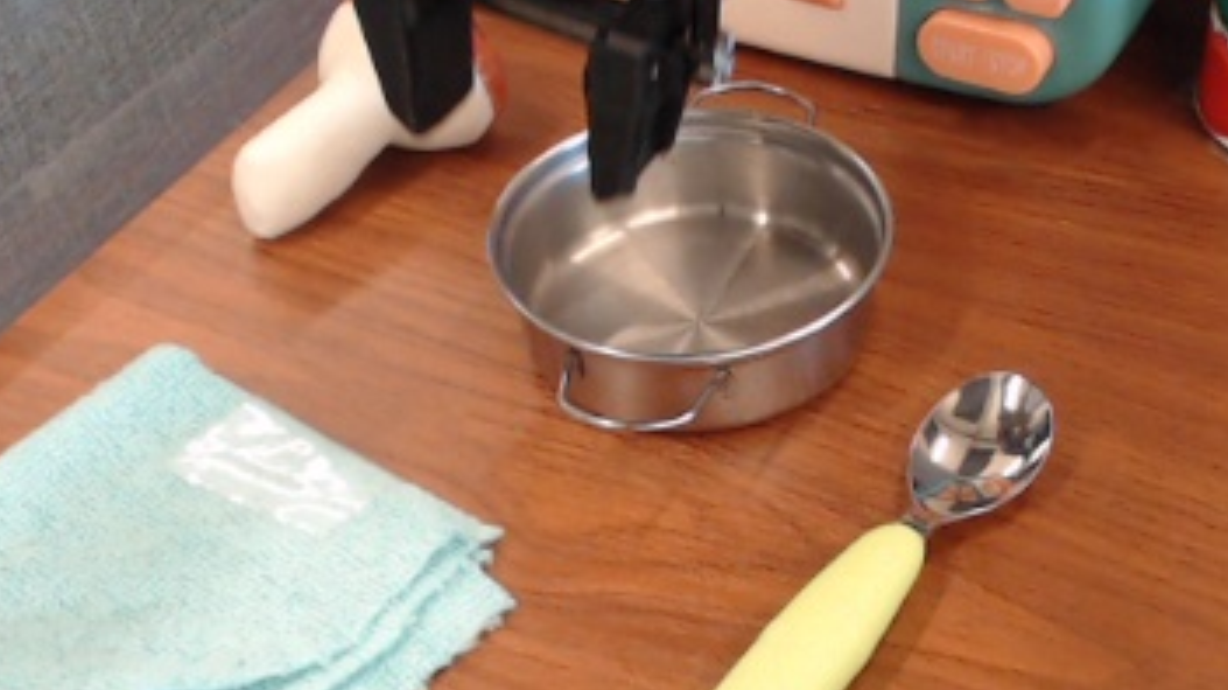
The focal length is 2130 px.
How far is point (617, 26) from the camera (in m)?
0.477
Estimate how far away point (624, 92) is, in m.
0.478
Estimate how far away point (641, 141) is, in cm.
48.8
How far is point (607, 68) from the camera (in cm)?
47.5
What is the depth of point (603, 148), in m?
0.494
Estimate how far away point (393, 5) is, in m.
0.491
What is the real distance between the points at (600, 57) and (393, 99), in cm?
6.8
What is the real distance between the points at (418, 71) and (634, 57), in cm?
6.9
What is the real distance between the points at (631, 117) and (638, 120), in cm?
0.2
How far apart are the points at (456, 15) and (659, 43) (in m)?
0.073
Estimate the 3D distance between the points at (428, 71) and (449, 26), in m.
0.012
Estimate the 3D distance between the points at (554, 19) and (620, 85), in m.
0.025
